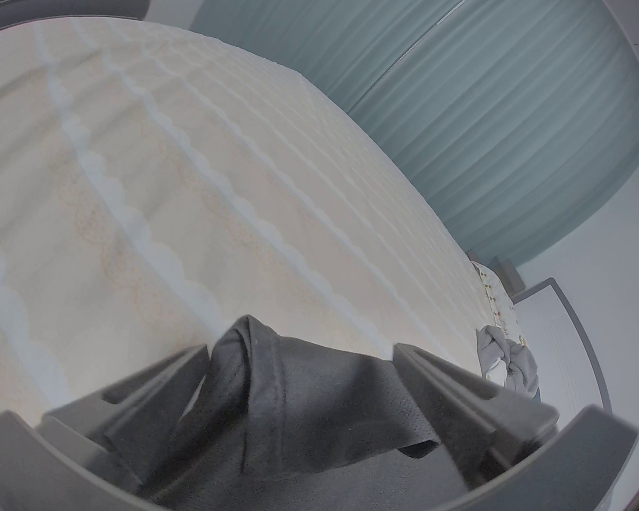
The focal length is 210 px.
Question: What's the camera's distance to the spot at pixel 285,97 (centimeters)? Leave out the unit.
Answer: 40.0

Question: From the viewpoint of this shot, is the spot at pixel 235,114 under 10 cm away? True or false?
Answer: false

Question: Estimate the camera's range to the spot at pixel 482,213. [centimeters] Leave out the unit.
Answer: 125.3

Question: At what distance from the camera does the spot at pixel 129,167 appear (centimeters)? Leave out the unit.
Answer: 9.6

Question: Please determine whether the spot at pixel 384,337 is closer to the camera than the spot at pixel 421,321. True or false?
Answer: true

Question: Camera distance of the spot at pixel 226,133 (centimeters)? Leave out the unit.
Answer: 18.1

